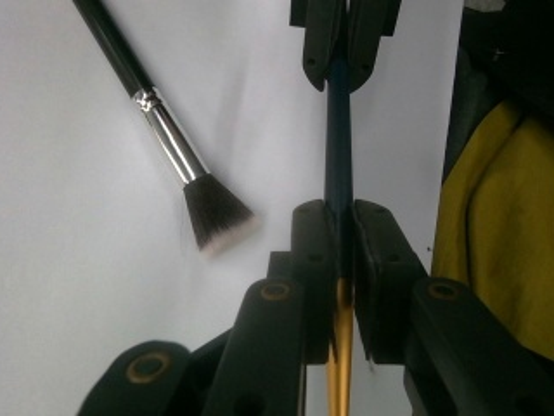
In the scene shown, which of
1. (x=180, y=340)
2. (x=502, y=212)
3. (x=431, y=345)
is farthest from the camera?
(x=502, y=212)

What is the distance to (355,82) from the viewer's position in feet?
0.362

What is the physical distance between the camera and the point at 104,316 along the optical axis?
16.0cm

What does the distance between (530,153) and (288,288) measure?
243mm

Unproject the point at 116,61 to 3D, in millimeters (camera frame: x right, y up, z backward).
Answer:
(-69, 63, -166)

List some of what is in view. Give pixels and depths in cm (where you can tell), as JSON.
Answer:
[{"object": "thin dark blue stick", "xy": [338, 148]}, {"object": "black-handled makeup brush", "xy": [170, 144], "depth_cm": 16.3}]

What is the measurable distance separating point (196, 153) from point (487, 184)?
0.623 ft

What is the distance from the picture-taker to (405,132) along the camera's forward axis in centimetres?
18.3

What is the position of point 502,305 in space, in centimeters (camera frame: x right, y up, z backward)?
(14.3, -6.2, -22.8)

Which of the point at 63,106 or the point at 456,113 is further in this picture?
the point at 456,113

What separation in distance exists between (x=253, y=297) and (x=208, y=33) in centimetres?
15.2

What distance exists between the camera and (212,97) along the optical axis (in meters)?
0.177

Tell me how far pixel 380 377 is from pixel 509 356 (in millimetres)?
127

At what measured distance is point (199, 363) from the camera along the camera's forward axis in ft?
0.205

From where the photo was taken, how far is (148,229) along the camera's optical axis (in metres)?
0.166

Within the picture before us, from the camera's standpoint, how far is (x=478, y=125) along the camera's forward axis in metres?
0.266

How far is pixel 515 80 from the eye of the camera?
0.839ft

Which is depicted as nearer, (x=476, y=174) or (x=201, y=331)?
(x=201, y=331)
